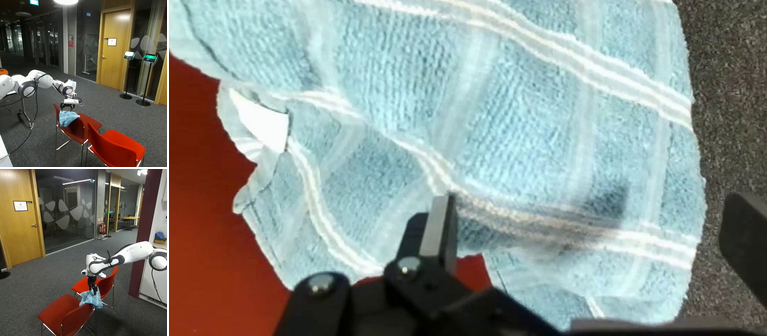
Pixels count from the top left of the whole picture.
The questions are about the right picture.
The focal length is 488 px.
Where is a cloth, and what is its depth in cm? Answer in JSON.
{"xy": [437, 50], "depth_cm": 14.0}
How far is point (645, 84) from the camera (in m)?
0.194
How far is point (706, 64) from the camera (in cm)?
101.3
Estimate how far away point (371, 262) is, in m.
0.185
